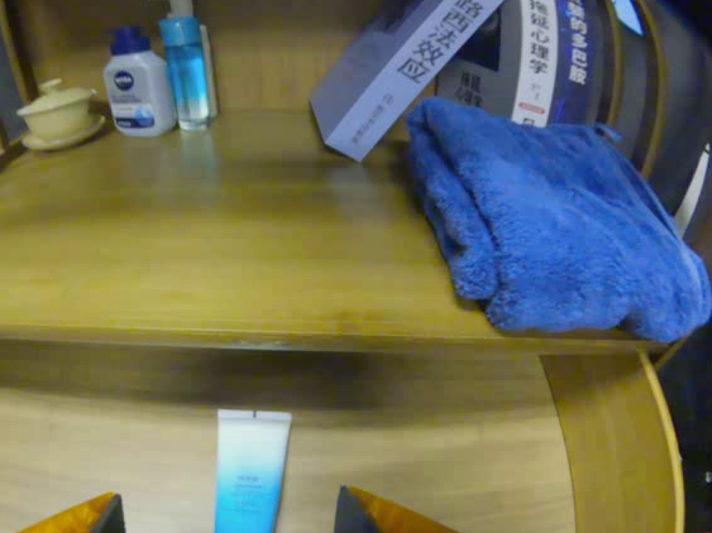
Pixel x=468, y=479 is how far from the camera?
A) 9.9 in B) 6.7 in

A) 9.9 in

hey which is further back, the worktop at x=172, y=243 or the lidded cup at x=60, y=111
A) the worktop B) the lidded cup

B) the lidded cup

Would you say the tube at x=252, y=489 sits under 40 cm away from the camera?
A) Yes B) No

A) Yes

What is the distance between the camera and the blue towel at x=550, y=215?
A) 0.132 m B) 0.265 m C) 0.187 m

C) 0.187 m

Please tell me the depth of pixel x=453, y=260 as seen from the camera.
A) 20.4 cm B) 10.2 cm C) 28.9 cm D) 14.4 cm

A) 20.4 cm

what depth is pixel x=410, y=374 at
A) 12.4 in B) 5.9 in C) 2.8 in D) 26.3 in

A) 12.4 in

